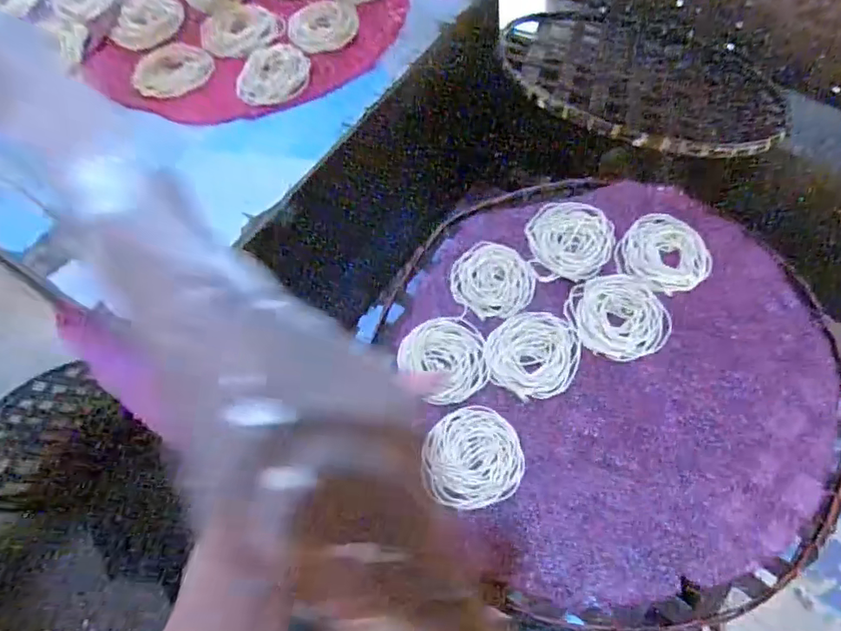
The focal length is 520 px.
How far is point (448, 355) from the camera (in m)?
0.425
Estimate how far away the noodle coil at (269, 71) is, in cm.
50.9
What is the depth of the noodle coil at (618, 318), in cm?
44.0
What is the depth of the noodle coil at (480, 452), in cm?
39.6
